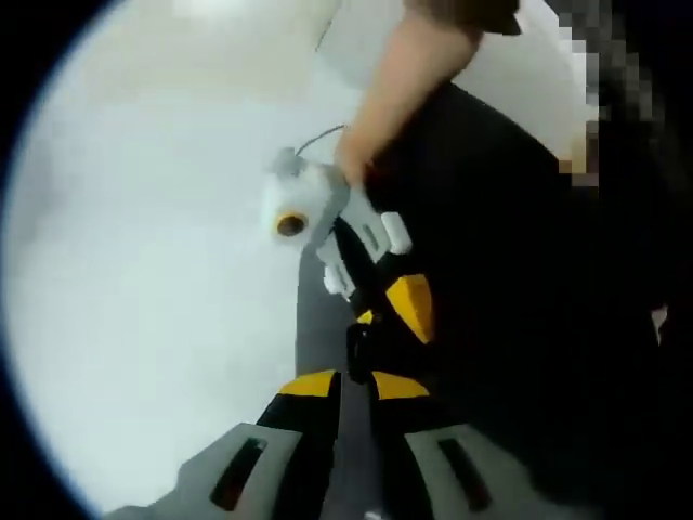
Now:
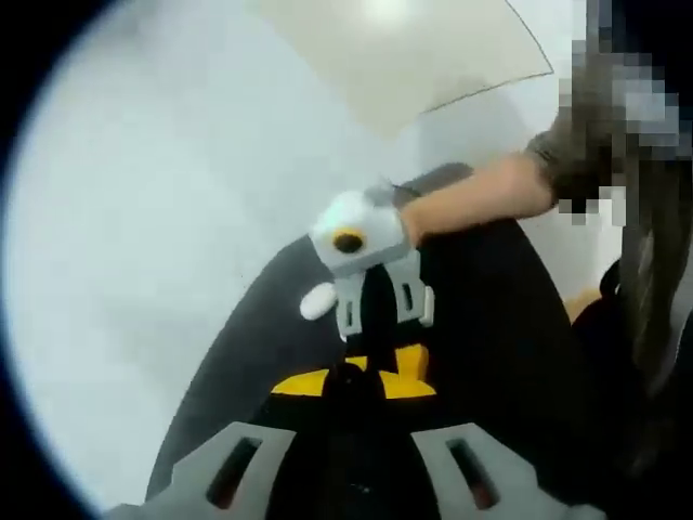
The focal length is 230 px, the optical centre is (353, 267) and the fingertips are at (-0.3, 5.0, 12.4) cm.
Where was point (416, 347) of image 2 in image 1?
[399, 281]
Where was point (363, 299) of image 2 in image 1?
[343, 257]
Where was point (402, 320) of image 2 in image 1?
[376, 260]
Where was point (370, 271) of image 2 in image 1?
[335, 228]
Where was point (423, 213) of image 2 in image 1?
[358, 140]
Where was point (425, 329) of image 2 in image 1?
[406, 253]
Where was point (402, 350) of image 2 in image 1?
[391, 290]
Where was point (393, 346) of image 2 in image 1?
[385, 285]
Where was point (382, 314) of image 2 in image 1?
[363, 262]
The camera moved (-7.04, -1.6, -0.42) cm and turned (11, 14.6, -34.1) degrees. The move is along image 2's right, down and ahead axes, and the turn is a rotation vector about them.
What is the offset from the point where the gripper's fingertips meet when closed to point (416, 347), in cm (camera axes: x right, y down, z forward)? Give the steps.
Match in image 1: (399, 281)
Lens distortion: small
Without the rotation = (399, 281) rotated by (-11, -14.6, 34.1) degrees = (314, 331)
Disparity in x = 314 - 416 = -102 px
Pixels from centre = 314 - 353 = -39 px
Depth = (focal length × move right - pixels from centre × move ahead) / disparity = (230 × (-7.04) - (-39) × (-0.42)) / (-102) = (-1619.2 - 16.38) / (-102) = -1635.58 / (-102) = 16.0 cm
Right of the camera ≈ 4.8 cm
Down from the camera ≈ 6.0 cm
Offset = (right, down, depth) - fingertips = (4.8, 6.0, 16.0) - (-0.3, 5.0, 12.4) = (5.1, 1.0, 3.6) cm
Between the fingers? no
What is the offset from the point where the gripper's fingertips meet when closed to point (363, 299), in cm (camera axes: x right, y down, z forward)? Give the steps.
Match in image 1: (343, 257)
Lens distortion: small
Without the rotation = (343, 257) rotated by (-11, -14.6, 34.1) degrees = (280, 278)
Disparity in x = 280 - 363 = -83 px
Pixels from centre = 280 - 353 = -73 px
Depth = (focal length × move right - pixels from centre × move ahead) / disparity = (230 × (-7.04) - (-73) × (-0.42)) / (-83) = (-1619.2 - 30.66) / (-83) = -1649.86 / (-83) = 19.9 cm
Right of the camera = (x - centre x) × depth / focal length = (363 - 353) × 19.9 / 230 = 0.9 cm
Down from the camera = (y - centre y) × depth / focal length = (299 - 267) × 19.9 / 230 = 2.8 cm
Offset = (right, down, depth) - fingertips = (0.9, 2.8, 19.9) - (-0.3, 5.0, 12.4) = (1.2, -2.2, 7.5) cm
Between the fingers? no
